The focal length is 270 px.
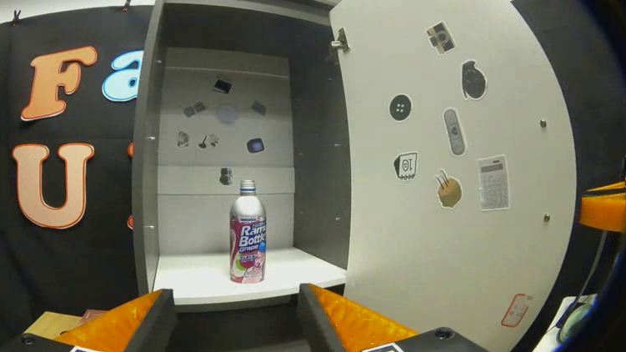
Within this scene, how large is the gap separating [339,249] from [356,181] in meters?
0.155

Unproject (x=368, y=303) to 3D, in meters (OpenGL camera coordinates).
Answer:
(0.107, -0.233, -0.393)

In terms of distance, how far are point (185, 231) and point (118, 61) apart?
0.669 metres

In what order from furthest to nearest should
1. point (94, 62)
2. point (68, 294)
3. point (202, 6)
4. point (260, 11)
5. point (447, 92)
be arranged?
point (94, 62) → point (68, 294) → point (260, 11) → point (202, 6) → point (447, 92)

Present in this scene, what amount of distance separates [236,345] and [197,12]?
29.82 inches

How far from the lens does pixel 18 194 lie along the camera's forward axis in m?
0.425

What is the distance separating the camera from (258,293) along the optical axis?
37.4 cm

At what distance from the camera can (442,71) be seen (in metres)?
0.288

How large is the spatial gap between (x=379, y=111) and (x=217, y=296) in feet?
1.307

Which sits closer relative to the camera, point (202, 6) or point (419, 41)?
point (419, 41)

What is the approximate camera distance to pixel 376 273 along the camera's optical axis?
393mm

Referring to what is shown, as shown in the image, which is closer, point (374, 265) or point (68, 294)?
point (374, 265)

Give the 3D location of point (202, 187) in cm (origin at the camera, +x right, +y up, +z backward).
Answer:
(-25.8, -3.1, -58.5)

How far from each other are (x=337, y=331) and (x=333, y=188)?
43.9cm

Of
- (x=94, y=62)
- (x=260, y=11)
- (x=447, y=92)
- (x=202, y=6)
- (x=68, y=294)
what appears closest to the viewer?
(x=447, y=92)

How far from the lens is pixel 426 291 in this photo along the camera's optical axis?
30.5cm

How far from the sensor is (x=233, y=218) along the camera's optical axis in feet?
1.380

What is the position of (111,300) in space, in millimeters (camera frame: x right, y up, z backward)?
(-577, -457, -559)

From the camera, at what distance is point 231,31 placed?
1.633 feet

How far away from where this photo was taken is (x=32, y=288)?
1.380 feet

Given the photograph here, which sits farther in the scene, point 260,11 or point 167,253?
point 167,253

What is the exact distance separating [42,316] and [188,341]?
22.94 inches

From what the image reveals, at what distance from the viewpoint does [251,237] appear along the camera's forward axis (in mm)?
417
